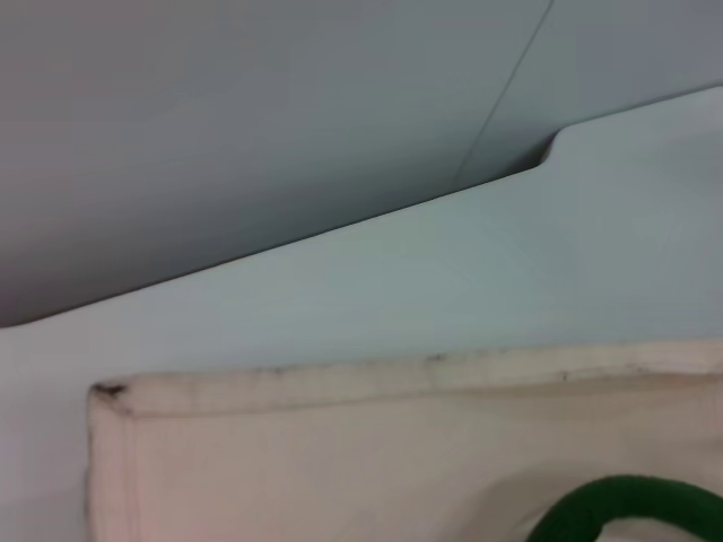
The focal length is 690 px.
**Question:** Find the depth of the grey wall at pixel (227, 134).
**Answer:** Approx. 11.2 inches

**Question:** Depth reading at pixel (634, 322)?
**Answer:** Approx. 14.0 inches

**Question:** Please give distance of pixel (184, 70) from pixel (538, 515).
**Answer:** Approx. 8.5 inches

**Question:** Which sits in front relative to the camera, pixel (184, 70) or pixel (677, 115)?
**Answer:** Pixel (184, 70)

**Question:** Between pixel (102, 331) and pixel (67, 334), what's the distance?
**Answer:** Approx. 0.5 inches

